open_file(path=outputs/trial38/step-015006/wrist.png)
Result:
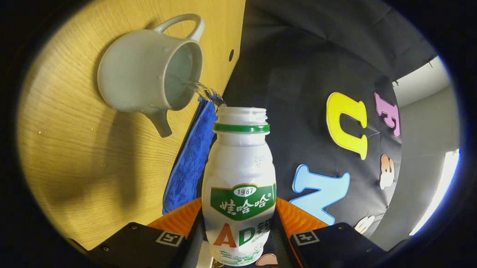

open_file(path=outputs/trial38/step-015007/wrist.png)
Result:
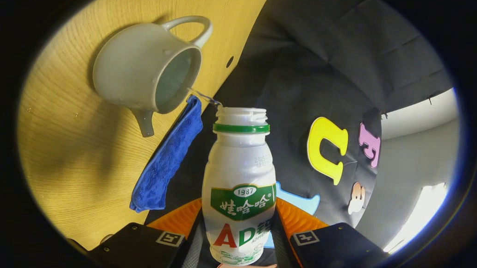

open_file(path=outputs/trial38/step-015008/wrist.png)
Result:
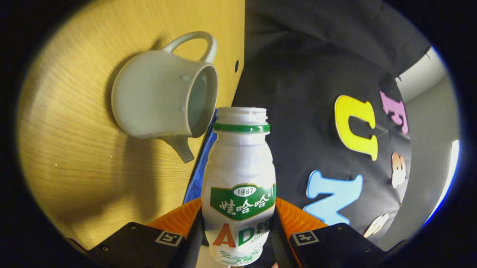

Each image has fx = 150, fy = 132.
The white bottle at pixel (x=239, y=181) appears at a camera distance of 8.2 cm.
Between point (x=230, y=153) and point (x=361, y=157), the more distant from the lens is point (x=361, y=157).
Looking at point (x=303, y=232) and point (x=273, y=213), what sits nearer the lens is point (x=303, y=232).
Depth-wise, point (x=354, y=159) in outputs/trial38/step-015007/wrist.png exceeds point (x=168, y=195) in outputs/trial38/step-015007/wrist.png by 23.1 cm.
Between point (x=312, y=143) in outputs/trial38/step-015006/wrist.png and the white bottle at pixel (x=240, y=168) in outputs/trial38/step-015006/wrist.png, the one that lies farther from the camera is point (x=312, y=143) in outputs/trial38/step-015006/wrist.png.
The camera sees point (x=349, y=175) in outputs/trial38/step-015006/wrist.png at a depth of 47.6 cm.
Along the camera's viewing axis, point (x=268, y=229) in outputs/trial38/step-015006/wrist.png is 9.7 cm out.
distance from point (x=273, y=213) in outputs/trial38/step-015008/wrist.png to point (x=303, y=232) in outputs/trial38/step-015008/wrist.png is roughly 4.1 cm
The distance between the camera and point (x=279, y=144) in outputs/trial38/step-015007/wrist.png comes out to 55.8 cm.
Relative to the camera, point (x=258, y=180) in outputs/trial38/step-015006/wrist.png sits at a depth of 8.4 cm.
